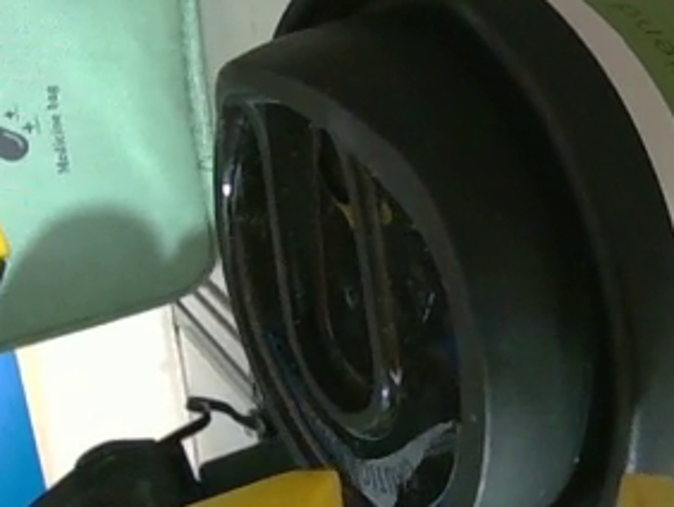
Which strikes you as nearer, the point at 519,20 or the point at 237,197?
the point at 519,20

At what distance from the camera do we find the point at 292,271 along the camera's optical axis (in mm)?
137

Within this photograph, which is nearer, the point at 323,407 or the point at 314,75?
the point at 314,75

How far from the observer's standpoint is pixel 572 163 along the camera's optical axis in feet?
0.317

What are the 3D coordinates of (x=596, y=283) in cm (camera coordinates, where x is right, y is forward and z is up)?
(2.8, 10.0, -0.3)

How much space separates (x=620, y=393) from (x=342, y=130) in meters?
0.042

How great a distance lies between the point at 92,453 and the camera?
0.499m

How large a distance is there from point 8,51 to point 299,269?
439mm

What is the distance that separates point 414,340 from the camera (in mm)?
113

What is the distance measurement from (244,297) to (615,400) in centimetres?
6.8

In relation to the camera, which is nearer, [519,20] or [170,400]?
[519,20]

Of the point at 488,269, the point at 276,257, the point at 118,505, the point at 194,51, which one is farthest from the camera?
the point at 194,51

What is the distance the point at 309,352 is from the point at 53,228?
0.461 meters

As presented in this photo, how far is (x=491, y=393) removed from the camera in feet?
0.328

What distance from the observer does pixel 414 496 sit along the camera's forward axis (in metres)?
0.123

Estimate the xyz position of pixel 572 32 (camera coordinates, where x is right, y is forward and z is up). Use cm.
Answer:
(2.7, 10.5, 2.6)

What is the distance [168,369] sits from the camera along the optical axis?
0.842 m

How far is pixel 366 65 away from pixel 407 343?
0.110 ft

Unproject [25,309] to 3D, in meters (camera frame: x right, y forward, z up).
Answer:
(-0.180, 0.581, -0.032)

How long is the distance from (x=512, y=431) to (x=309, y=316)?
4.4 cm

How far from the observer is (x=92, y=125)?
559 mm

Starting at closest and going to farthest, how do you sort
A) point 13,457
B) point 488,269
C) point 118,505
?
point 488,269
point 118,505
point 13,457

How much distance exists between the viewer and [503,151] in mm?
101
